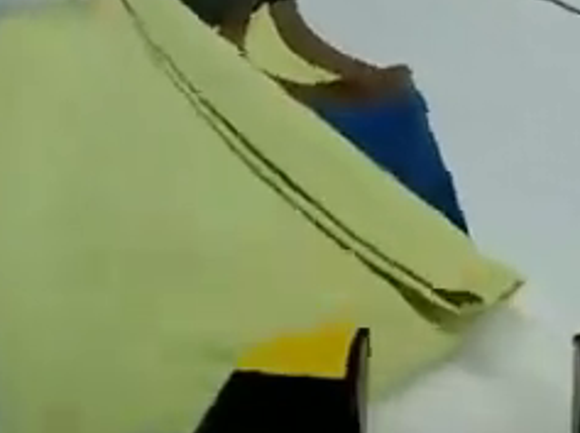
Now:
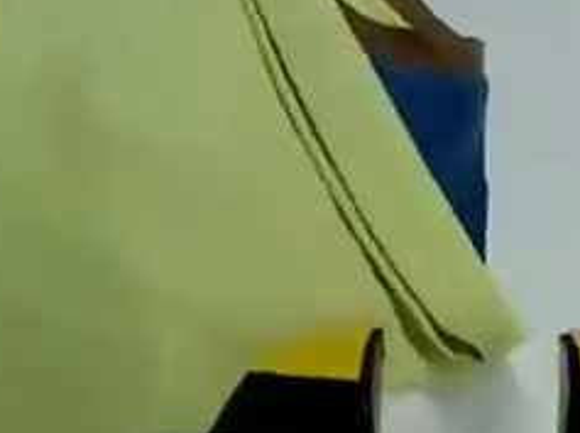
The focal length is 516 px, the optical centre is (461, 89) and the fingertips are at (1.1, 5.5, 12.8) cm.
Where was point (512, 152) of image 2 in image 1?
[464, 144]
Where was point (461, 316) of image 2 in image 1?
[457, 278]
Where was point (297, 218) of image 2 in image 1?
[294, 255]
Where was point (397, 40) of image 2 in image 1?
[335, 92]
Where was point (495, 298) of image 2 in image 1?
[485, 257]
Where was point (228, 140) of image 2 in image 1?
[222, 216]
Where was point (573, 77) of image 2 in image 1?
[498, 66]
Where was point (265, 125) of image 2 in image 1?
[249, 195]
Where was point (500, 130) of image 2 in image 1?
[447, 130]
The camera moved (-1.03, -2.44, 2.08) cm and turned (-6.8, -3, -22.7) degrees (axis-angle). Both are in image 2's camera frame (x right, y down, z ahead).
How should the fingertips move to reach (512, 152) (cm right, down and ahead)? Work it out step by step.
Same point in image 1: (464, 144)
Lens distortion: small
Corrected for the turn = (464, 144) rotated by (6.8, 3, 22.7) degrees = (481, 86)
Parallax in y = 86 - 152 = -66 px
Pixels from centre = 86 - 89 = -3 px
Depth = (focal length × move down - pixels from centre × move ahead) / parallax = (516 × (-2.44) - (-3) × 2.08) / (-66) = (-1259.04 - (-6.24)) / (-66) = -1252.8 / (-66) = 19.0 cm
Right of the camera = (x - centre x) × depth / focal length = (512 - 461) × 19.0 / 516 = 1.9 cm
Down from the camera = (y - centre y) × depth / focal length = (152 - 89) × 19.0 / 516 = 2.3 cm
From the fingertips = (right, down, depth) - fingertips = (1.9, 2.3, 19.0) - (1.1, 5.5, 12.8) = (0.8, -3.2, 6.2) cm
If I closed now, would that point be between the fingertips? no
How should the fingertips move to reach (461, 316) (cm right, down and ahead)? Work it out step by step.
Same point in image 1: (457, 278)
Lens distortion: significant, but it mostly cancels in the depth
Corrected for the turn = (457, 278) rotated by (6.8, 3, 22.7) degrees = (425, 202)
Parallax in y = 202 - 316 = -114 px
Pixels from centre = 202 - 89 = 113 px
Depth = (focal length × move down - pixels from centre × move ahead) / parallax = (516 × (-2.44) - 113 × 2.08) / (-114) = (-1259.04 - 235.04) / (-114) = -1494.08 / (-114) = 13.1 cm
Right of the camera ≈ 0.0 cm
Down from the camera ≈ 6.2 cm
From the fingertips = (right, down, depth) - fingertips = (0.0, 6.2, 13.1) - (1.1, 5.5, 12.8) = (-1.1, 0.7, 0.3) cm
If I closed now, would that point be between the fingertips? yes
